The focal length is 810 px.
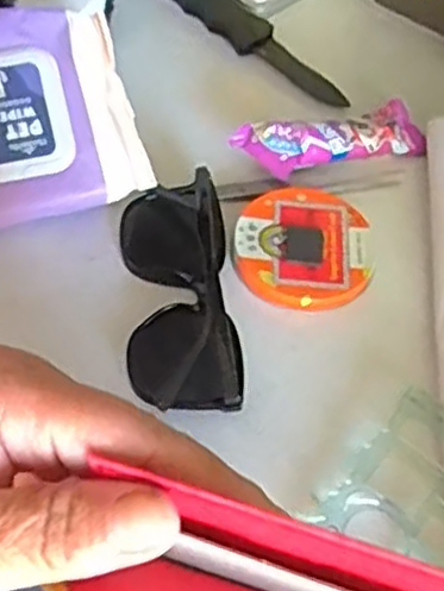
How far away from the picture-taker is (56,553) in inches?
6.72

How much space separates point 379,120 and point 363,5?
12.4 cm

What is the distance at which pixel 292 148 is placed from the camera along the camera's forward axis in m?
0.461

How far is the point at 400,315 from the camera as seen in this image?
1.391ft

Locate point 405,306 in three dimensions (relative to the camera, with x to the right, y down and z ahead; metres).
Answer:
(0.095, 0.006, 0.427)

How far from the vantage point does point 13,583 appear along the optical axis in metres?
0.173

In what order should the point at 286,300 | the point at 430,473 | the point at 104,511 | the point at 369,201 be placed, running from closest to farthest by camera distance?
the point at 104,511 → the point at 430,473 → the point at 286,300 → the point at 369,201

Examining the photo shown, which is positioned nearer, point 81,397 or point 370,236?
point 81,397

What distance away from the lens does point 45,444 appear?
0.181 m

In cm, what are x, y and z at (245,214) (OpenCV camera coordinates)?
(1.3, -4.3, 44.1)

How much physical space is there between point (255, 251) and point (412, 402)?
112 millimetres

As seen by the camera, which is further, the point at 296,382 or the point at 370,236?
the point at 370,236

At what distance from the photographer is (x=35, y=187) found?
1.314 feet

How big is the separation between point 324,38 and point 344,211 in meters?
0.151

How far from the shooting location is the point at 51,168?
0.400 m

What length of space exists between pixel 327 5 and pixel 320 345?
0.885 ft

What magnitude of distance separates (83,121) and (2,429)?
0.251m

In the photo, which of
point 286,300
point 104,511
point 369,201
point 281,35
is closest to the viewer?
point 104,511

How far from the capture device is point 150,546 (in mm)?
176

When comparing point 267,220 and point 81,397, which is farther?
point 267,220

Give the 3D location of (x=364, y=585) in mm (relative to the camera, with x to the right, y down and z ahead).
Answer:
(32, 66, 182)

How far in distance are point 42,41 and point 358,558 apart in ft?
1.008

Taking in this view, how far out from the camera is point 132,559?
176 millimetres
